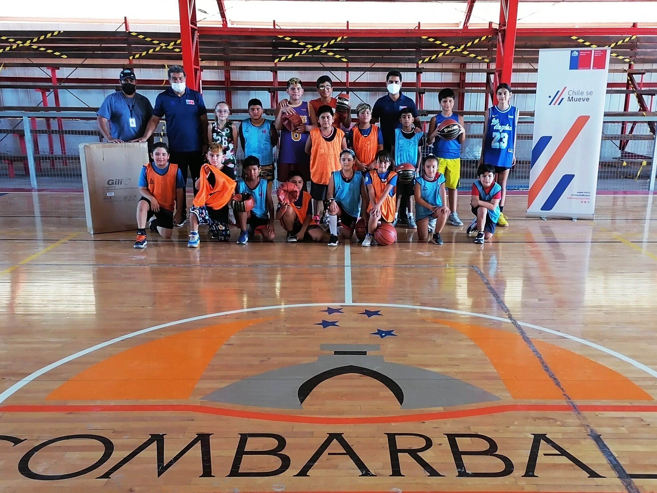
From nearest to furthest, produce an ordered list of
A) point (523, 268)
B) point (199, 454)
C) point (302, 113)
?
1. point (199, 454)
2. point (523, 268)
3. point (302, 113)

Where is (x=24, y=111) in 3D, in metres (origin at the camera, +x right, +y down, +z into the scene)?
(-5.19, -2.30, 9.25)

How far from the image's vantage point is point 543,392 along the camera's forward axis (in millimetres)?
2750

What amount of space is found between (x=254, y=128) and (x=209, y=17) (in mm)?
8266

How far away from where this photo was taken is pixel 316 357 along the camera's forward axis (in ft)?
10.4

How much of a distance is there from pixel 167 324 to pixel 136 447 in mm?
1387

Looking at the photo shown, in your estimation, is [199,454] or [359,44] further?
[359,44]

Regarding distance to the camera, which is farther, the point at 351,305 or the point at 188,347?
the point at 351,305

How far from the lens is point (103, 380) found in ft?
9.52

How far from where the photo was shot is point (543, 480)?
2.13 m

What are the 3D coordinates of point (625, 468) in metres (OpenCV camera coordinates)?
(1.22, 0.91, 2.20)

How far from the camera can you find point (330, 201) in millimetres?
5566

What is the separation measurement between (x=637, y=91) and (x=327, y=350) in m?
12.3

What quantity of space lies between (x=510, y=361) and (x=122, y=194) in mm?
4865

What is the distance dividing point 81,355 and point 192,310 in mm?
883

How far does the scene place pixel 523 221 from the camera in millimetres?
6939

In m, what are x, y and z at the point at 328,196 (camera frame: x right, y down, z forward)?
(0.00, -0.52, 5.62)

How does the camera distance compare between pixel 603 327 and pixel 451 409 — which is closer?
pixel 451 409

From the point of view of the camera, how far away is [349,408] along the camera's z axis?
2613 millimetres

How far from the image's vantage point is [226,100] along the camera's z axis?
45.0 ft

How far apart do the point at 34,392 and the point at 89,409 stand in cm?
39

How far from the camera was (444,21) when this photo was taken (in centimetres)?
1331

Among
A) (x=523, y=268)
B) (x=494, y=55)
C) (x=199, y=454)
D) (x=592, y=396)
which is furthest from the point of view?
(x=494, y=55)
